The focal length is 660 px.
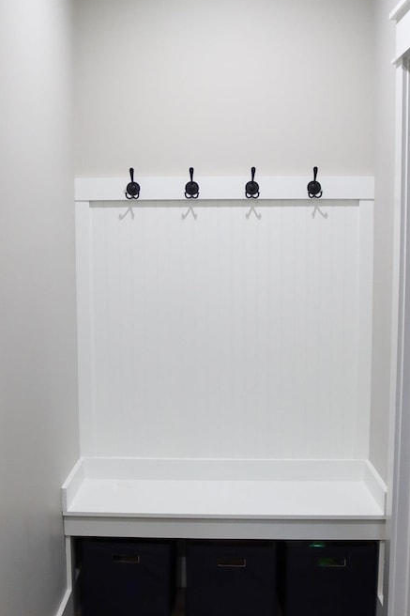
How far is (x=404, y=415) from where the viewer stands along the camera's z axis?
2235 mm

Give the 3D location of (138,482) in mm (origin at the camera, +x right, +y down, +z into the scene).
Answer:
(-274, 714, 2683)

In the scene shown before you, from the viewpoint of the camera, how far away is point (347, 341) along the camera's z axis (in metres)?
2.67

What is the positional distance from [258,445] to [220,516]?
1.33 ft

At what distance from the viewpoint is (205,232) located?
265cm

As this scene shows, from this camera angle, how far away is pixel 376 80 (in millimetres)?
2528

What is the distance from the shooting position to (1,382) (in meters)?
1.68

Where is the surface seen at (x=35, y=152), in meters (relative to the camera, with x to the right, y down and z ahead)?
(-0.53, -0.48, 2.02)

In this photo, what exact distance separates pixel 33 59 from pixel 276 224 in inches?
44.0

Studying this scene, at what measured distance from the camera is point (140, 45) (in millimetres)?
2583

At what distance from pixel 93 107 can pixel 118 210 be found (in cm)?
42

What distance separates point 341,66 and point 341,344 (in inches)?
42.7

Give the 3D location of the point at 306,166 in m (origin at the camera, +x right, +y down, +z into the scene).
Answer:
(0.40, -0.56, 2.62)

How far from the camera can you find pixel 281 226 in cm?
264

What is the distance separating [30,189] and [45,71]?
45 centimetres

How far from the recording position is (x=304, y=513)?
241 centimetres

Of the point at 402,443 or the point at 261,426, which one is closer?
the point at 402,443

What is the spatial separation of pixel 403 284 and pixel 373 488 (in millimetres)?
822

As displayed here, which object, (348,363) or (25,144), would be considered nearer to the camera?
(25,144)

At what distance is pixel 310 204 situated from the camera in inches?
104
